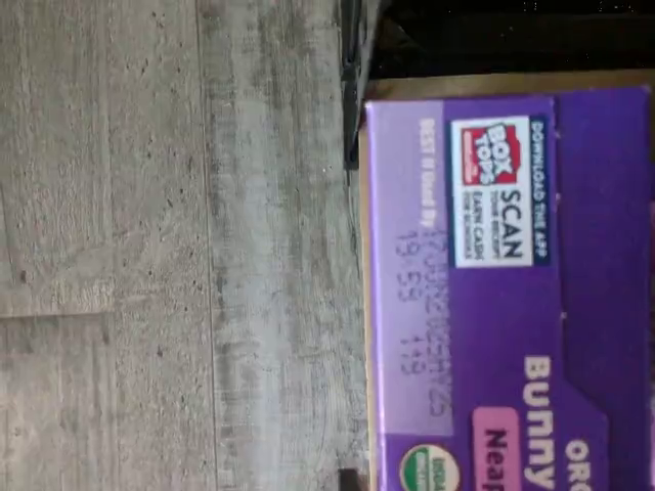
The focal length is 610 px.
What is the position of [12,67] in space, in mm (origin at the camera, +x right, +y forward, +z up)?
(-195, 374, 114)

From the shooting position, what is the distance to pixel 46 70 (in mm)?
374

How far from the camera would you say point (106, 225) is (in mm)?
372

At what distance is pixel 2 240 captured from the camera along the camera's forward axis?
14.57 inches

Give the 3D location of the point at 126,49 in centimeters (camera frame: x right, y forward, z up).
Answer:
(-12.7, 37.6, 12.5)

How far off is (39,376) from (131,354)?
55mm

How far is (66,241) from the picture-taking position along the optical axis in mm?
371

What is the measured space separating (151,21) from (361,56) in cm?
19.8

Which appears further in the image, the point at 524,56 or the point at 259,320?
the point at 259,320

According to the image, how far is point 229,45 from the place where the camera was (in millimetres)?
378

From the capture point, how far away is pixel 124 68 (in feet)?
1.232

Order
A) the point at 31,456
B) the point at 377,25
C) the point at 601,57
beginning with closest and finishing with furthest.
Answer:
the point at 377,25
the point at 601,57
the point at 31,456

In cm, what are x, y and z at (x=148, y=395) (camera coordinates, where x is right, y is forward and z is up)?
(-11.1, 36.8, -8.2)

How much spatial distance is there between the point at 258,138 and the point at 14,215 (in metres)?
0.152

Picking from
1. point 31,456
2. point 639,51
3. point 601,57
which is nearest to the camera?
point 639,51

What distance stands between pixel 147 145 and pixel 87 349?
127 millimetres

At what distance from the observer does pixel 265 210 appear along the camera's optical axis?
0.375m

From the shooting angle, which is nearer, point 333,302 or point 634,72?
point 634,72

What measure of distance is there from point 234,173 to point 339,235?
0.074m

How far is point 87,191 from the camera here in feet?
1.221

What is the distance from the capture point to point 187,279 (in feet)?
1.221

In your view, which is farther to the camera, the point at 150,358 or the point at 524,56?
the point at 150,358

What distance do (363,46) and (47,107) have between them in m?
0.235
